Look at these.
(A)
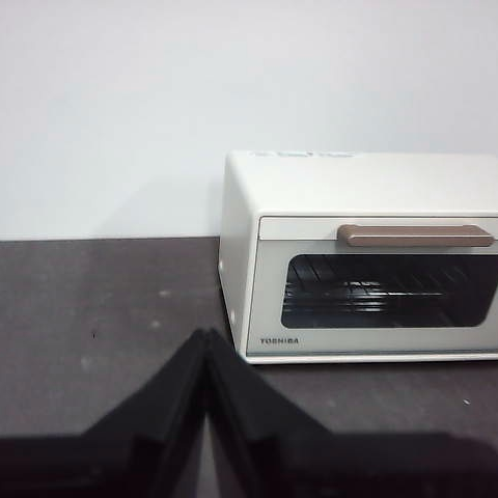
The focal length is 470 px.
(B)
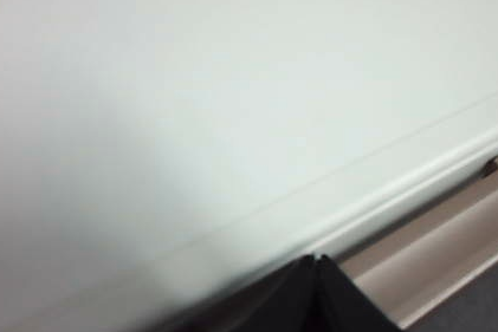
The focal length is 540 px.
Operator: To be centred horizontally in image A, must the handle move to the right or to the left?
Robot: Left.
